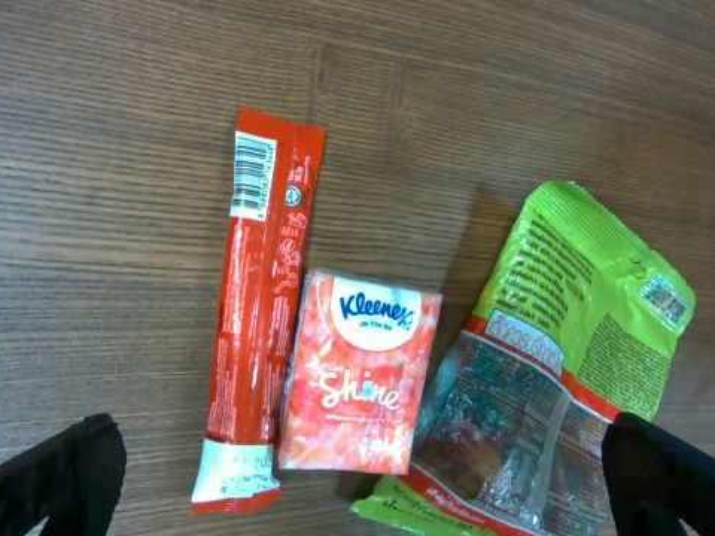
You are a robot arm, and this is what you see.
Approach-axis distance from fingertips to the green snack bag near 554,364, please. about 10.7 centimetres
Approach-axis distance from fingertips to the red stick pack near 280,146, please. about 11.9 centimetres
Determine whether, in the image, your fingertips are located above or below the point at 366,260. below
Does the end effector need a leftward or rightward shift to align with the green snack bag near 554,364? right
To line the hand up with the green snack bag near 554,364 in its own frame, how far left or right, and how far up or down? 8.6 centimetres to the right, then 6.3 centimetres down
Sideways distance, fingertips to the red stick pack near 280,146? 3.3 centimetres to the left
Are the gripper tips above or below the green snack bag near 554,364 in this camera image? below
